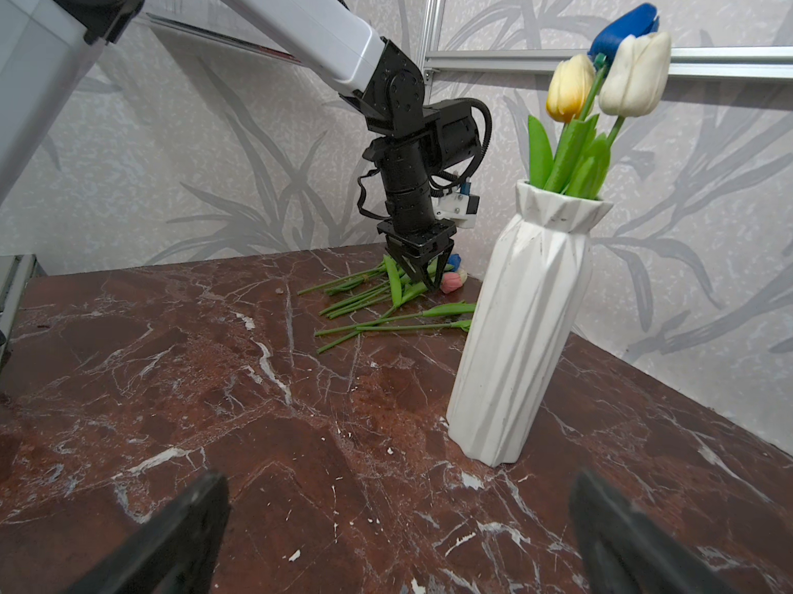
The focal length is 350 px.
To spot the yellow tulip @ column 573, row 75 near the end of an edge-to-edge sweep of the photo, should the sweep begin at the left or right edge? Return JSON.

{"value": "left"}

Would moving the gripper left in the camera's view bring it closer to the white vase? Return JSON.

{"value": "no"}

